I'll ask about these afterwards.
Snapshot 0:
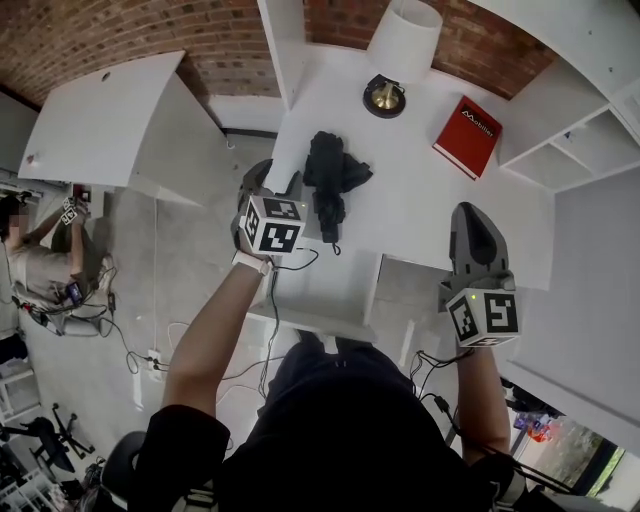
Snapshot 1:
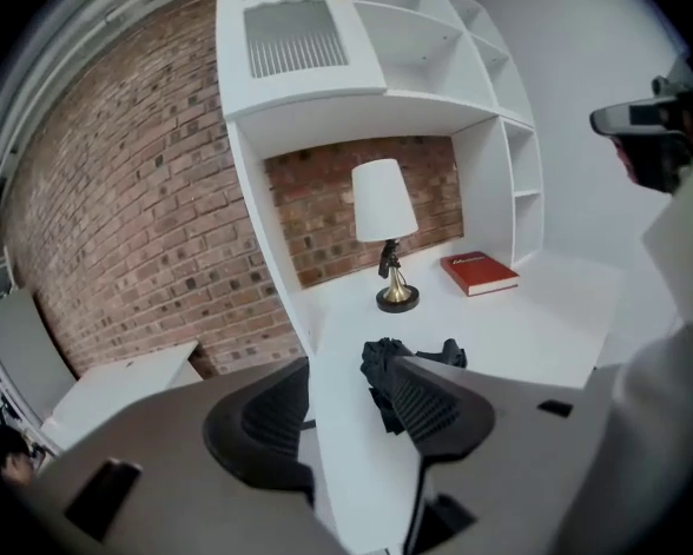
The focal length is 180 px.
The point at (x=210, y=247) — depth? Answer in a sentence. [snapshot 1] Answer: The z-distance from the camera to the point at (x=210, y=247) is 0.543 metres.
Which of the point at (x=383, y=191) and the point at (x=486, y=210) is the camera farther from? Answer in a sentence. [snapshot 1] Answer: Of the point at (x=383, y=191) and the point at (x=486, y=210), the one farther from the camera is the point at (x=486, y=210).
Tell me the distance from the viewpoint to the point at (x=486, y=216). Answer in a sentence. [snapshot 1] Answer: Along the camera's viewing axis, the point at (x=486, y=216) is 0.531 metres out.
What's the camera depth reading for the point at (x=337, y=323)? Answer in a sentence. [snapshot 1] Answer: Along the camera's viewing axis, the point at (x=337, y=323) is 0.504 metres out.
